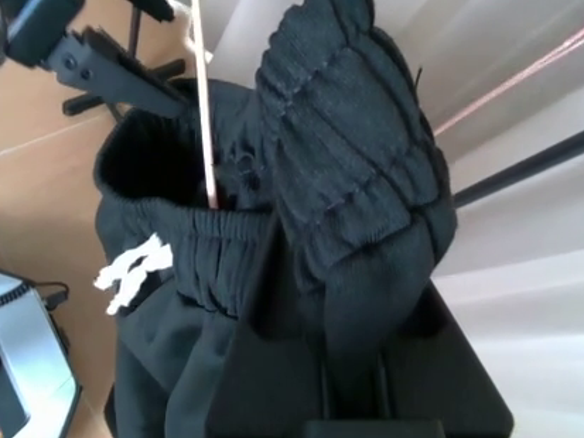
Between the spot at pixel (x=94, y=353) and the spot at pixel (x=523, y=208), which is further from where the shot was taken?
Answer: The spot at pixel (x=94, y=353)
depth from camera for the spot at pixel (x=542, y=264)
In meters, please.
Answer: ~0.848 m
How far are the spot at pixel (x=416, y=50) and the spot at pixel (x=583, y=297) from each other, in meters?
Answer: ~0.546 m
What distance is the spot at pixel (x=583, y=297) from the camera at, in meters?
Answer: ~0.804 m
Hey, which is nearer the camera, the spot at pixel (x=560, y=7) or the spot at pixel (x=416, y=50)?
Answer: The spot at pixel (x=560, y=7)
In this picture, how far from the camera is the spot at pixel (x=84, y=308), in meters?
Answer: ~1.166 m
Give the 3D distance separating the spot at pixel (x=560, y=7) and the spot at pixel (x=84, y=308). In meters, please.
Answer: ~1.179 m
